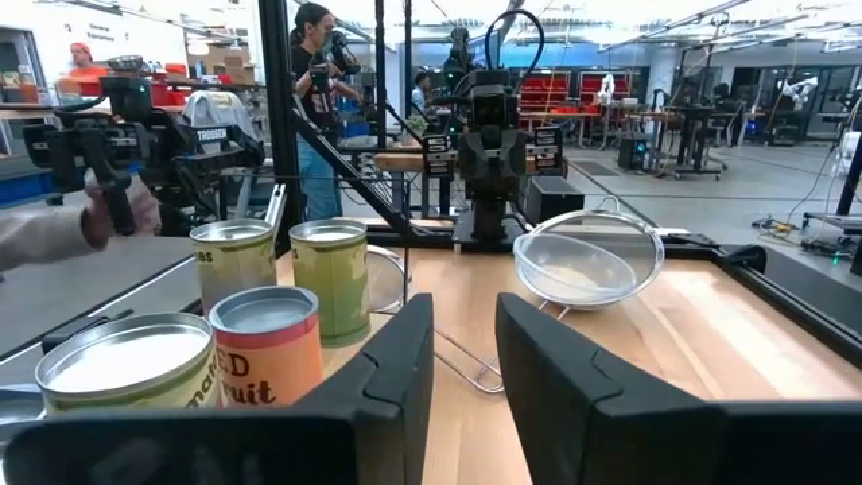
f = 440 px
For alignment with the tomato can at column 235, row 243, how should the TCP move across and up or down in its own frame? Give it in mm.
left by 169 mm and down by 69 mm

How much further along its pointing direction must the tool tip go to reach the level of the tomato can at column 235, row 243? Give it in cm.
approx. 23.4 cm

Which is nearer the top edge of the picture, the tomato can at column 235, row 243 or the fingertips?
the tomato can at column 235, row 243

